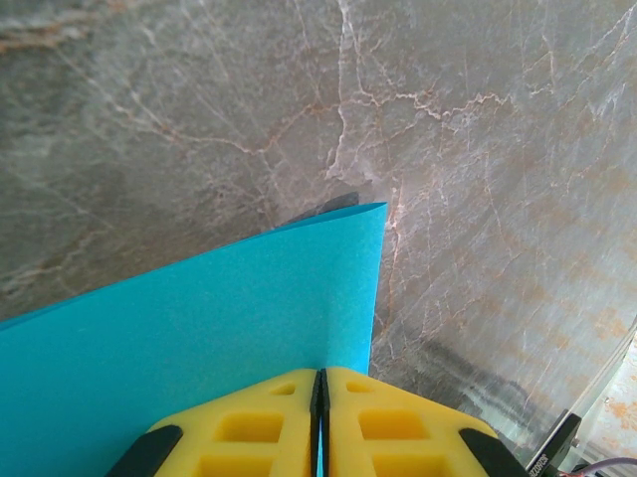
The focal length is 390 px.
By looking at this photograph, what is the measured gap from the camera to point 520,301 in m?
0.172

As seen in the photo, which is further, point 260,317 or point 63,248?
point 260,317

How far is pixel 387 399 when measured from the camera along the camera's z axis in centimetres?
7.2

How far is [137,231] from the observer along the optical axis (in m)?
0.054

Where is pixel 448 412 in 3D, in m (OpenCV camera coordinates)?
(0.023, 0.030, 0.067)

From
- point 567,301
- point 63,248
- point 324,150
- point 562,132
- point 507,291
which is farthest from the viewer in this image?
point 567,301

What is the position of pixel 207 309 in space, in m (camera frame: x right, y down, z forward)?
(-0.017, 0.011, 0.064)

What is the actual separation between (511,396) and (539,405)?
9.8 centimetres

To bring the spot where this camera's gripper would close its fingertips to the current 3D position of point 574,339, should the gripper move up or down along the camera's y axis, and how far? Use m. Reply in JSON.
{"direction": "down", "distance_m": 0.039}

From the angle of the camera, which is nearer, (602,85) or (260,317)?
(260,317)

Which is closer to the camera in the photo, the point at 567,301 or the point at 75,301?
the point at 75,301

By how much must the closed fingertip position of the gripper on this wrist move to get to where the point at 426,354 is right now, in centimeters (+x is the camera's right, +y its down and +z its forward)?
(3.6, 0.3, 3.6)

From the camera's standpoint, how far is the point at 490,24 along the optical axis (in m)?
0.088

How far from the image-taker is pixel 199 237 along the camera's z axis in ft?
0.198

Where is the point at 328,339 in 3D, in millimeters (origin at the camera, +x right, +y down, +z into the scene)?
(3, 22, 85)

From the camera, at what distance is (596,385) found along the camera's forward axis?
1.566ft

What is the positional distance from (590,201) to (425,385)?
12.7cm

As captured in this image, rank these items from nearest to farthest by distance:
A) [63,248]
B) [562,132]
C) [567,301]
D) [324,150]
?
[63,248], [324,150], [562,132], [567,301]

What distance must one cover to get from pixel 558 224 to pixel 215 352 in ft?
0.530

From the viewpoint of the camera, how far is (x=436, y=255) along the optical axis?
11.0 centimetres

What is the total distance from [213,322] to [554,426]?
0.444 m

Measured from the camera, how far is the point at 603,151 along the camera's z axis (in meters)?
0.172

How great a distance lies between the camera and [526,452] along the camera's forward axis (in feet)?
1.088

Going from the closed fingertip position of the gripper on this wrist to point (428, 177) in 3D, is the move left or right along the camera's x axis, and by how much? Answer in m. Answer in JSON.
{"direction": "right", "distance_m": 0.026}

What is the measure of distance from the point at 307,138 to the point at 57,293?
4.4 centimetres

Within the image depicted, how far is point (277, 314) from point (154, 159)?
0.035 meters

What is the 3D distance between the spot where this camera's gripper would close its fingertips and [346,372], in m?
0.013
